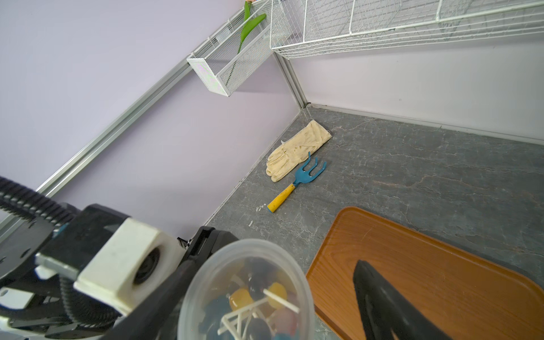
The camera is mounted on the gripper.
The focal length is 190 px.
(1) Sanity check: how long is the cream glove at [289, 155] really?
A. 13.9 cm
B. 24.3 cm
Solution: B
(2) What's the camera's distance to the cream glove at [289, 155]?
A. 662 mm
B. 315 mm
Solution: A
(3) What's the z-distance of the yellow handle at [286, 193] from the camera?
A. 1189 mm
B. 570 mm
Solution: B
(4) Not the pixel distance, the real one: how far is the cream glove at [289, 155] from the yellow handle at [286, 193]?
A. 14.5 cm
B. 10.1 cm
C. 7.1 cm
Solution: A
